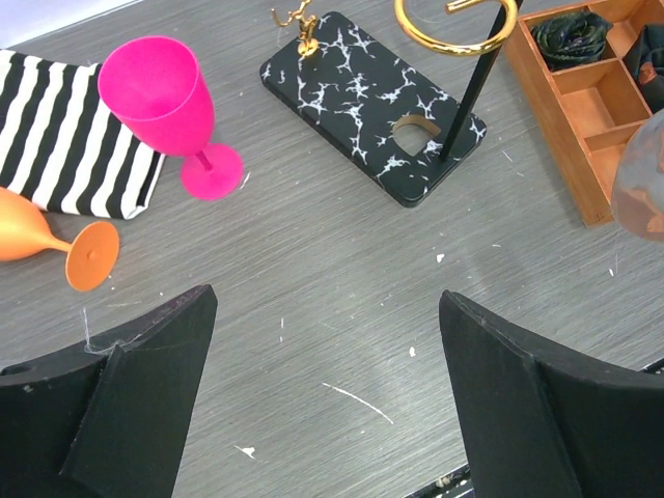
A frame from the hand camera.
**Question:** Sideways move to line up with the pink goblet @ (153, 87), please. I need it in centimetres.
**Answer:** 16.5 cm left.

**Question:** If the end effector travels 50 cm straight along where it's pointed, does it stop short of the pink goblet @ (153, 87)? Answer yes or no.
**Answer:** No.

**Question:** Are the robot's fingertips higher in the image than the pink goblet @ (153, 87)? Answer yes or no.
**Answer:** No.

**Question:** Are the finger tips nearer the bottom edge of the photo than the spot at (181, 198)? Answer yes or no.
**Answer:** Yes.

